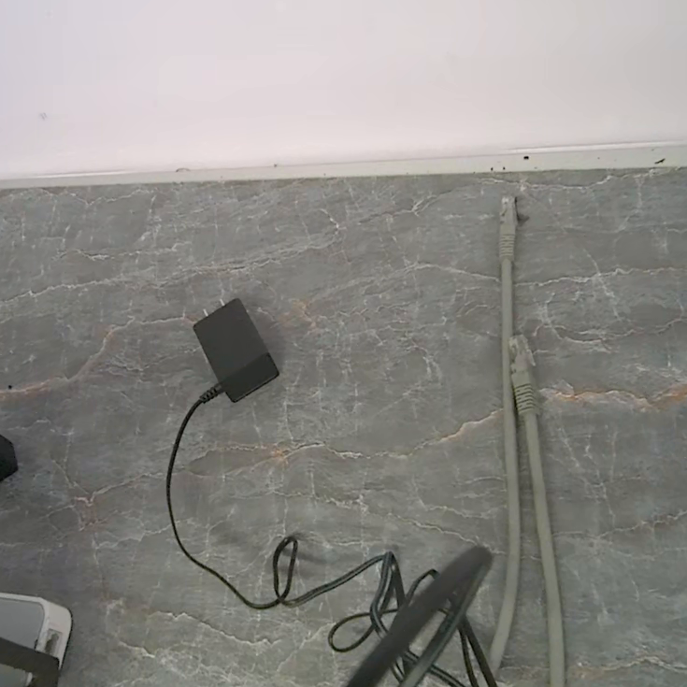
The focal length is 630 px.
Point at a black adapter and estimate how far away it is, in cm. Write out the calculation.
Location: (230, 336)
Opposite edges: (213, 312), (256, 389)
Span in pixels = sqrt((256 - 213)^2 + (389 - 312)^2) = 88 px
Real span: about 5.4 cm
Distance from the camera = focal length * real span / span in pixels = 630 * 5.4 / 88 = 38.7 cm
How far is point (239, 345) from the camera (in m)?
0.383
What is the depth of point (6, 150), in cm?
57.0
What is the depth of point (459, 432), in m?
0.344
